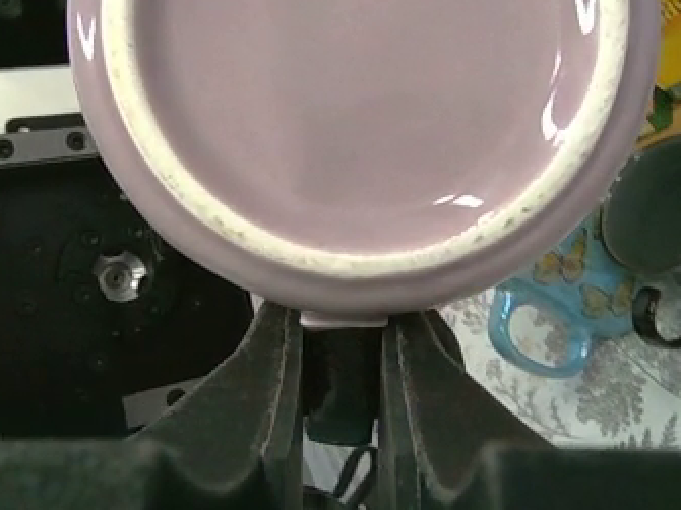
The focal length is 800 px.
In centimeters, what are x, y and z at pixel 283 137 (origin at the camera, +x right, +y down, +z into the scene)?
(-0.8, -1.6, 10.6)

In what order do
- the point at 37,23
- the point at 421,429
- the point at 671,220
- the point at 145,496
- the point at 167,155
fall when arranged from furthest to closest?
1. the point at 671,220
2. the point at 37,23
3. the point at 167,155
4. the point at 421,429
5. the point at 145,496

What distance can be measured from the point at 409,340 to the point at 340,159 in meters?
0.027

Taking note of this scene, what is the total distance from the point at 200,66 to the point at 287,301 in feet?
0.112

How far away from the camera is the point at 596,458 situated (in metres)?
0.034

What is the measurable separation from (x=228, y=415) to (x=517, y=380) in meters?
0.566

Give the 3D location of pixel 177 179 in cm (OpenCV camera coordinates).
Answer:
(-2.1, -1.0, 10.3)

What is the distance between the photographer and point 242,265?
0.108 m

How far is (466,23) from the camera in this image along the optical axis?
0.104m

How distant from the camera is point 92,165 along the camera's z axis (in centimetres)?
23.1

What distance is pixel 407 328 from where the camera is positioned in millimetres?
116

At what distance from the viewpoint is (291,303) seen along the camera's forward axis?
0.366 ft

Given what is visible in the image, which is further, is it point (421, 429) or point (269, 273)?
point (269, 273)

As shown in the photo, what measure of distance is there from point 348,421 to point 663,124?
525mm

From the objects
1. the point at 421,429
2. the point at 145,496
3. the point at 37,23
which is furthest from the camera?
the point at 37,23

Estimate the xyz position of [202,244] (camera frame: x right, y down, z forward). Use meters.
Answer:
(-0.018, -0.001, 0.108)

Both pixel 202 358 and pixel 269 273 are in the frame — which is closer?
pixel 269 273

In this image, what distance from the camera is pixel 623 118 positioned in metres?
0.107

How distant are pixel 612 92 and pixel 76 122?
0.562ft

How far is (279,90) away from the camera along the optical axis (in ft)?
0.345

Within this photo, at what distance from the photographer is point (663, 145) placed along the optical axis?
47.7 centimetres

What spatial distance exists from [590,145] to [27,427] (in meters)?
0.164

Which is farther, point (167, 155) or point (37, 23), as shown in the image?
point (37, 23)
